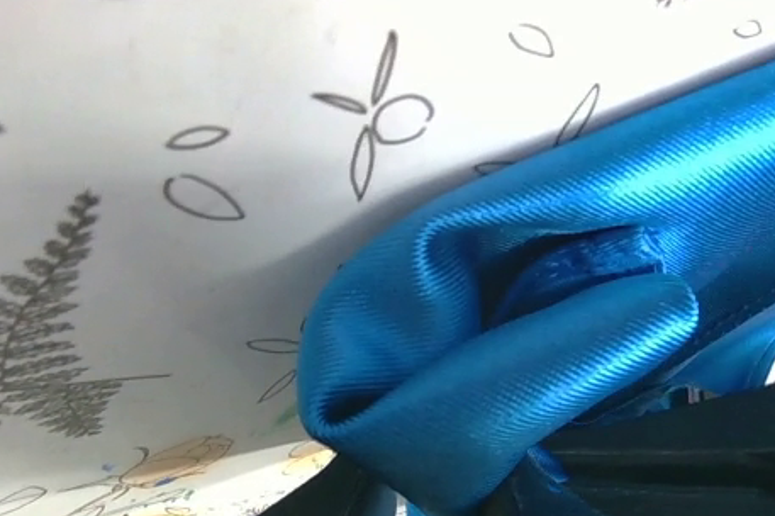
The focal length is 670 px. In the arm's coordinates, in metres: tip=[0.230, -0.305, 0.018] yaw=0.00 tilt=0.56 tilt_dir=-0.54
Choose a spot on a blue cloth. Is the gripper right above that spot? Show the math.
Blue cloth: pixel (633, 257)
Where the gripper would land: (420, 400)
Offset right in the picture ≈ 0.027 m
Offset up in the picture ≈ 0.065 m
Picture right, in the arm's axes = (cos(yaw), sin(yaw)) = (cos(0.00), sin(0.00)) = (1.000, 0.000)
Picture up, in the arm's axes = (-sin(yaw), cos(yaw)) = (0.000, 1.000)
Move = offset right · picture right + offset up · picture up = 0.027 · (1.000, 0.000) + 0.065 · (0.000, 1.000) = (0.027, 0.065) m
New position = tip + move = (0.230, -0.305) + (0.027, 0.065) = (0.257, -0.240) m
Length of the move = √(0.027² + 0.065²) = 0.070 m
Lined up (within 0.02 m)? 0.070 ≥ 0.02, so no
